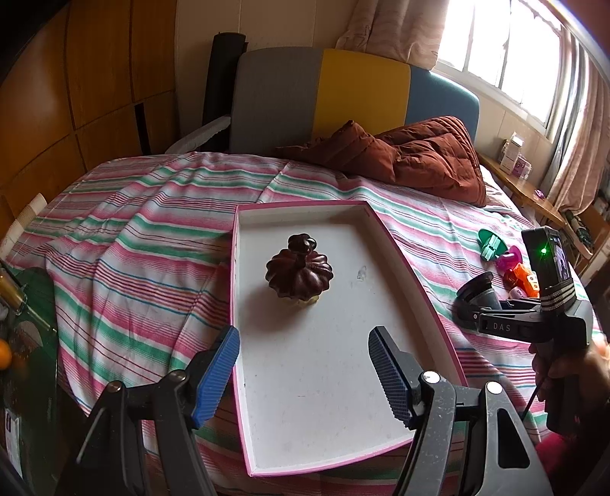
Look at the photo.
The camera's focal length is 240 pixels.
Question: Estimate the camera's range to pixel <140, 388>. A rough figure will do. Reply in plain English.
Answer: In this image, the depth of pixel <140, 388> is roughly 0.07 m.

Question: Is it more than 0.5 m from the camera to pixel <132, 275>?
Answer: nope

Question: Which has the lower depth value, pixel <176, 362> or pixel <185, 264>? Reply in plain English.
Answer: Looking at pixel <176, 362> and pixel <185, 264>, the camera sits closer to pixel <176, 362>.

